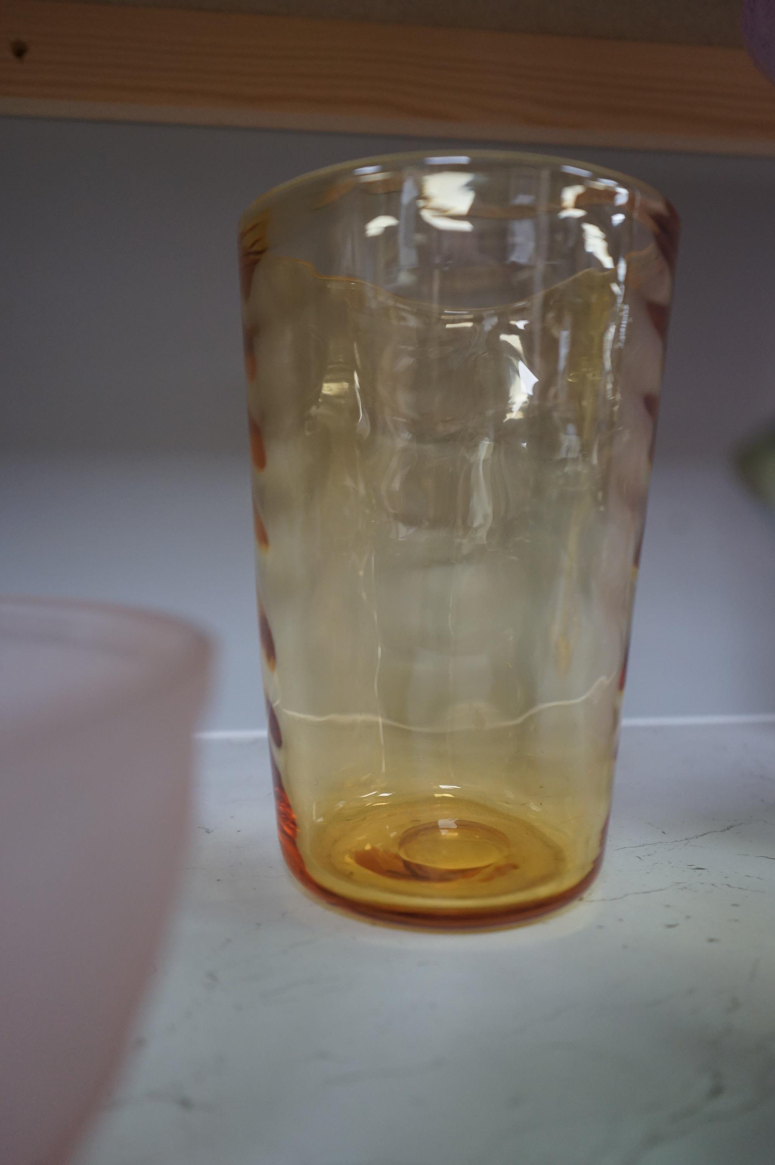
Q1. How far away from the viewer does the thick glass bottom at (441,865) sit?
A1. 402 mm, roughly.

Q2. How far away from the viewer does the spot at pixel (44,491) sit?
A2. 549 mm, roughly.

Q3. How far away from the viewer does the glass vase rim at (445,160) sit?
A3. 383 mm, roughly.

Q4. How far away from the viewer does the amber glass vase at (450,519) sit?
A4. 445 mm, roughly.

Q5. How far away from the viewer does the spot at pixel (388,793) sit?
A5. 444 mm, roughly.

